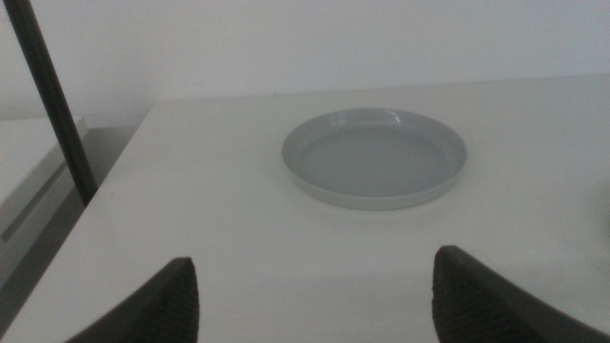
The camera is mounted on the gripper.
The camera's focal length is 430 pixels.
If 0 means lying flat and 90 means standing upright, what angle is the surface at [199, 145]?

0 degrees

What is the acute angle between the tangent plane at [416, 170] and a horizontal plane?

0 degrees

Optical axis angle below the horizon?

32 degrees

